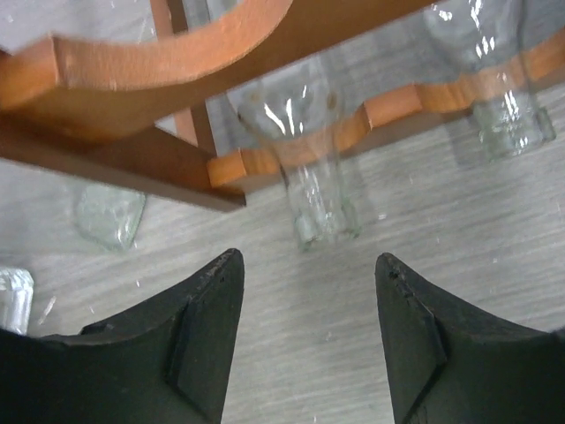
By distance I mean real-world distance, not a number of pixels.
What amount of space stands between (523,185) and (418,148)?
0.059 meters

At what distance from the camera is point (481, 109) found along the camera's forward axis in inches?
6.85

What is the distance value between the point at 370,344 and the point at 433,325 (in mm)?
147

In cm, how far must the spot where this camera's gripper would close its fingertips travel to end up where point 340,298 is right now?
8.2

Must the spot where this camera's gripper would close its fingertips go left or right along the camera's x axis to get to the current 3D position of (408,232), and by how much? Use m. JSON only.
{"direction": "right", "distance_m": 0.062}

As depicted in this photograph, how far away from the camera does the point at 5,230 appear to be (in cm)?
32.3

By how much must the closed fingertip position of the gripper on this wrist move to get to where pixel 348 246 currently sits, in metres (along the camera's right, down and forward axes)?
(0.029, 0.001, 0.074)

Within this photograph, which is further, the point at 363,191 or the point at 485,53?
the point at 363,191

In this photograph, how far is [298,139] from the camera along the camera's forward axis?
0.584ft

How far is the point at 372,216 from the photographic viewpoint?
0.220 meters

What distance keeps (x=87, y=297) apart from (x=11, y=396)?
0.884 feet

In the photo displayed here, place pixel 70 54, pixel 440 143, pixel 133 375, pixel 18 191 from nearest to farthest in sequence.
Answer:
pixel 133 375 < pixel 70 54 < pixel 440 143 < pixel 18 191

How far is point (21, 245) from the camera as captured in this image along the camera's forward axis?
1.030ft

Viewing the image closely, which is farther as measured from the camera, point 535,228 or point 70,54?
point 535,228

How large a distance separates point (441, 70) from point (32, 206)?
0.316 meters

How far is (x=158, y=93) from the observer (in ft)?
0.393

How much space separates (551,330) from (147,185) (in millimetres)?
211

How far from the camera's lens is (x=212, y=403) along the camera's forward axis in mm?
109

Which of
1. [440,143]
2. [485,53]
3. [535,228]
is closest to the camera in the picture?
[485,53]

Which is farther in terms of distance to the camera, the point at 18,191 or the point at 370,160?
the point at 18,191

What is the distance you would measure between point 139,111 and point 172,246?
0.152m

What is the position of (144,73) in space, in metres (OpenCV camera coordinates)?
(-0.040, -0.040, 0.115)

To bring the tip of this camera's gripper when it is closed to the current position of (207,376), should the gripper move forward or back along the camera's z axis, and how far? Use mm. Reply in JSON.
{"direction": "back", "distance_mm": 46}

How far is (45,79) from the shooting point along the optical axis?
0.106m

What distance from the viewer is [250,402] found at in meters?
0.233

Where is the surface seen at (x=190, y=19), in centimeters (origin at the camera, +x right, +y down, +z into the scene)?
(-6.6, -13.8, 28.0)

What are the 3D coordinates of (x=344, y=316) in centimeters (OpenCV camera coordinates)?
(3.7, 6.1, 21.9)
